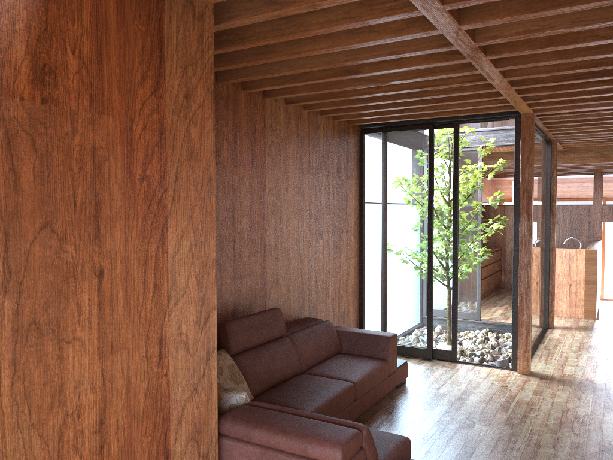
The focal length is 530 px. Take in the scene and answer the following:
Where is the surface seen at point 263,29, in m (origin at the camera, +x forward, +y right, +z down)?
(2.62, -0.25, -1.00)

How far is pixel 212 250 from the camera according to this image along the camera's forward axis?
2200mm

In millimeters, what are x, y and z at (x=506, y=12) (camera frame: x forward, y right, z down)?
(2323, 838, -966)

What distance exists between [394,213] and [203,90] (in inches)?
134

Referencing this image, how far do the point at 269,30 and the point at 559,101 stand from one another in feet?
9.00

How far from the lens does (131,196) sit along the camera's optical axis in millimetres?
1827

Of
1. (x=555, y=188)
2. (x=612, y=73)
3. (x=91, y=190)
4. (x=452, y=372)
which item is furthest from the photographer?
(x=555, y=188)

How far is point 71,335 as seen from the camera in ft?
5.36

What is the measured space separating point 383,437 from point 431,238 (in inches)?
107

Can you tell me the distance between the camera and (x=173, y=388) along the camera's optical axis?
202 centimetres

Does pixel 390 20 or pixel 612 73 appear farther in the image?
pixel 612 73

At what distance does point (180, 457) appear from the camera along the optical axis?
6.75ft

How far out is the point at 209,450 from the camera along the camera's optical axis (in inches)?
86.8

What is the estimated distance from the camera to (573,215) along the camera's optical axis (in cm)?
935

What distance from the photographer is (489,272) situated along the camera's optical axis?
9030 millimetres

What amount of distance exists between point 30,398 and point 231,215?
7.25ft

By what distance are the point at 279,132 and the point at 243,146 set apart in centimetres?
50

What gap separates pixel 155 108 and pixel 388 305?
3865mm

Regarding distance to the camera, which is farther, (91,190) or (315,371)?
(315,371)

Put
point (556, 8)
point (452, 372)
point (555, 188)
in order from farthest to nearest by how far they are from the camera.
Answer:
point (555, 188), point (452, 372), point (556, 8)

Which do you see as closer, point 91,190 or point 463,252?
point 91,190

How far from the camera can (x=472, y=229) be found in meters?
5.64

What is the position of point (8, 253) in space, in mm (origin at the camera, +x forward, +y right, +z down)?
(1459, -843, 55)
